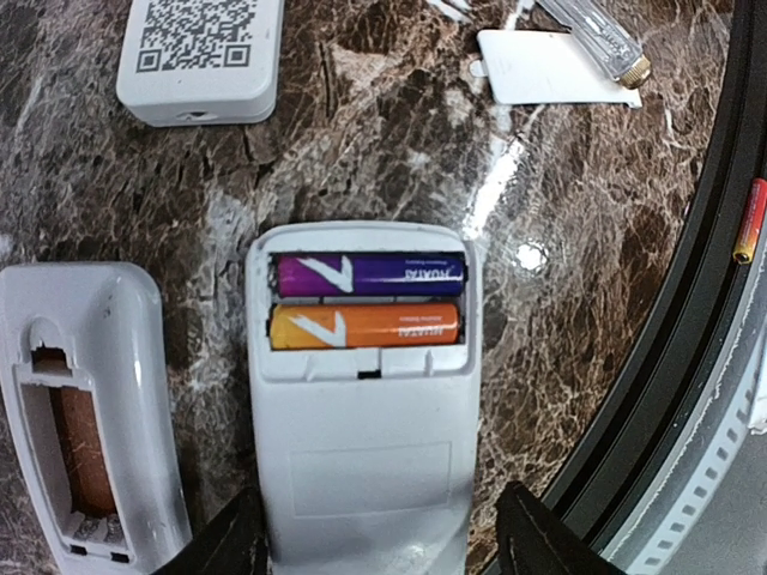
Which piece, right or left, would the white remote control at (200, 59) land in if the picture were sliced top to bottom at a point between the orange battery at (396, 324) and the white remote control at (200, 59)? Left
If columns are counted from the image's left edge, is the white remote control at (200, 59)'s column number minus the orange battery at (396, 324)'s negative or positive? Negative
Going from the bottom of the image toward the top, which do you get to later: the orange battery at (396, 324) or the white remote control at (200, 59)? The white remote control
